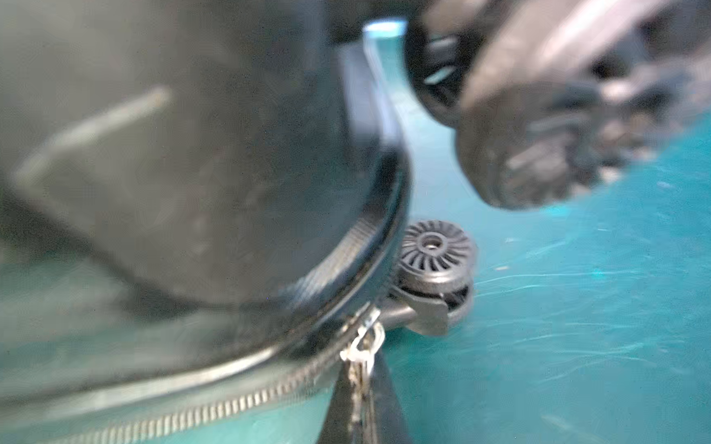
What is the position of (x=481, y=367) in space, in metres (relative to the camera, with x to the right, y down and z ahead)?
(0.077, 0.082, 0.170)

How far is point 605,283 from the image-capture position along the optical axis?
0.188 metres

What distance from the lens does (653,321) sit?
173 mm

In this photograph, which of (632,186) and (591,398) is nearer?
(591,398)

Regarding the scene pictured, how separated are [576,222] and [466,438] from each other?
0.554ft

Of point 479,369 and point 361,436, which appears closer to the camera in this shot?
point 361,436

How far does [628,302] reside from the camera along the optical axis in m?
0.180

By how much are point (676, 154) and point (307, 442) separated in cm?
36.8

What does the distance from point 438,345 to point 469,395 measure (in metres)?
0.029

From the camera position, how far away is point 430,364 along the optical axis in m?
0.173

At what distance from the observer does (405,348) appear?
0.584 feet

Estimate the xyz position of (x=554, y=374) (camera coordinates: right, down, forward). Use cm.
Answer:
(11.7, 8.3, 16.4)

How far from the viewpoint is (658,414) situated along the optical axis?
0.150 metres

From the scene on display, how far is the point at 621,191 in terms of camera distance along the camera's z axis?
228mm

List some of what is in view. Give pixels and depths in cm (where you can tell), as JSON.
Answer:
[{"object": "black ribbed caster wheel", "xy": [435, 252], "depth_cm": 14.4}, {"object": "toothed zipper track", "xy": [175, 419]}]

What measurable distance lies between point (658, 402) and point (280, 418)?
0.209 m

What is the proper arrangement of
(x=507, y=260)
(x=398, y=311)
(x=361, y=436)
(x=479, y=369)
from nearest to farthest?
1. (x=361, y=436)
2. (x=398, y=311)
3. (x=479, y=369)
4. (x=507, y=260)

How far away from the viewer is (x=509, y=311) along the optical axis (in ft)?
0.607
